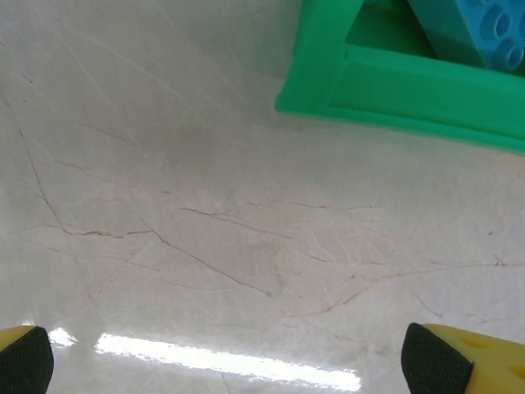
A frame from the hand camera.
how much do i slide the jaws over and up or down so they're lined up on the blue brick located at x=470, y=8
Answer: Right: 8.3 cm, up: 7.6 cm.
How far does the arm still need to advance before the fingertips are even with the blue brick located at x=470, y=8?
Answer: Roughly 7.5 cm.
